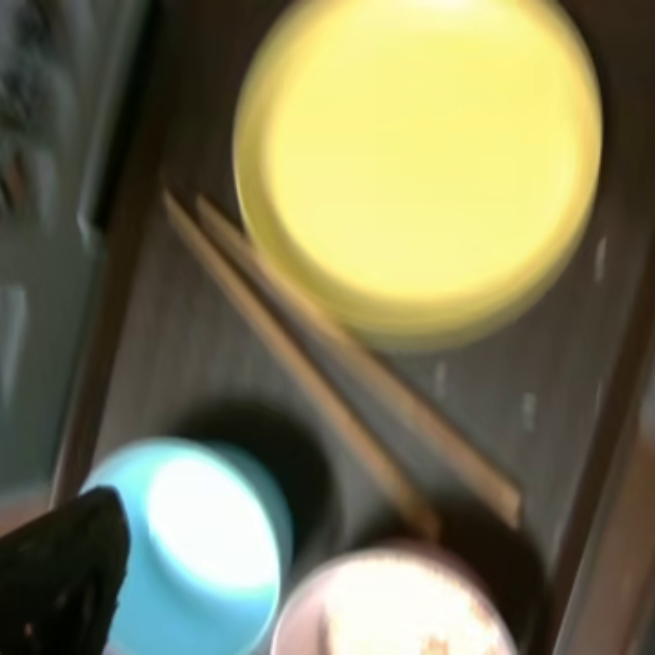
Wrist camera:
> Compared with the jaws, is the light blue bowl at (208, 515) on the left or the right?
Hmm, left.
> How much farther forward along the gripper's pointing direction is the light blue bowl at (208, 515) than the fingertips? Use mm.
190 mm along the approach axis.
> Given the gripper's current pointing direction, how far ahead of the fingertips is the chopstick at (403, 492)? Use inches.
Approximately 7.0 in.
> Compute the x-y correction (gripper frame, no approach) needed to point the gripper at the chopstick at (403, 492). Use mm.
The alignment correction needed for the chopstick at (403, 492) in gripper coordinates is 3 mm to the right and 141 mm down.
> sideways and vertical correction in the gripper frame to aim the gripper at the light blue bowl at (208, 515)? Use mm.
Go 109 mm to the left and 170 mm down.
